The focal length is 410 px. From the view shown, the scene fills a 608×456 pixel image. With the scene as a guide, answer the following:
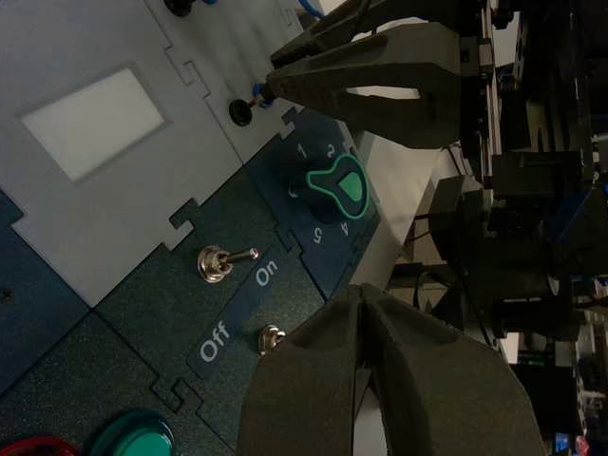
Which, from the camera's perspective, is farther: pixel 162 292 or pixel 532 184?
pixel 162 292

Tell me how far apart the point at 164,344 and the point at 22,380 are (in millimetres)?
49

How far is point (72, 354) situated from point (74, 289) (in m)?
0.022

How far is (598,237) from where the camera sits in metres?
0.382

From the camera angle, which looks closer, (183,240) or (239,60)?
(183,240)

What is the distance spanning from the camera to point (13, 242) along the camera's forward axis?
0.132 metres

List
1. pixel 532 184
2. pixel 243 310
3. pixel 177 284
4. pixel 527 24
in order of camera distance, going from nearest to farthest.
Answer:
pixel 532 184, pixel 527 24, pixel 177 284, pixel 243 310

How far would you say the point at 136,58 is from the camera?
17.3 cm

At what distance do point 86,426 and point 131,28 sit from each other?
5.97 inches

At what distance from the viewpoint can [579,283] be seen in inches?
16.02

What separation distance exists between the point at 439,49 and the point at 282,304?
0.147 m

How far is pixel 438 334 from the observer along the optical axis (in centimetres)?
9.4

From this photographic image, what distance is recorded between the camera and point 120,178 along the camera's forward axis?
0.531 feet

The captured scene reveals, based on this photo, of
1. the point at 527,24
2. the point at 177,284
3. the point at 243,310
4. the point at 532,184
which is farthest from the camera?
the point at 243,310

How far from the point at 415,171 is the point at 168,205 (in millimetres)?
317

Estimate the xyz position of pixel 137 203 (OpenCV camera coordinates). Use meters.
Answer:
(-0.065, -0.009, 0.166)

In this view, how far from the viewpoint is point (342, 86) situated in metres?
0.167

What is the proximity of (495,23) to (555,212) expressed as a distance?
77 millimetres

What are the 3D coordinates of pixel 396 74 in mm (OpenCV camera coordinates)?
(34, -56, 148)

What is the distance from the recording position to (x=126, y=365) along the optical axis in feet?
0.508

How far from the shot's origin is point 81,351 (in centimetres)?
14.4

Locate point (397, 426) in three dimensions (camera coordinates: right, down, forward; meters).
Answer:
(0.024, 0.051, 0.103)

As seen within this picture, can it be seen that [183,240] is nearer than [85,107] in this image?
No
